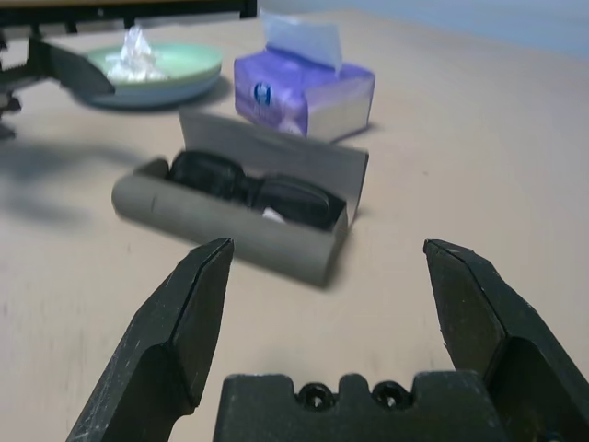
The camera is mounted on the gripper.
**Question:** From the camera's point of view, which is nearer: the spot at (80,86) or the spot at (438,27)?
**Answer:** The nearer one is the spot at (80,86).

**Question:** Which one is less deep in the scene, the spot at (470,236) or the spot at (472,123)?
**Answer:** The spot at (470,236), I think.

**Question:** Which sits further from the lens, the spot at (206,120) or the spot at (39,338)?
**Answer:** The spot at (206,120) lies farther out.

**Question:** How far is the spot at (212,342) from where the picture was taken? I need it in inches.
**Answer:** The depth is 4.0 in.

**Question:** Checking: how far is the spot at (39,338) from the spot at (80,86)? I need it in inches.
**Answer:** About 6.8 in apart.

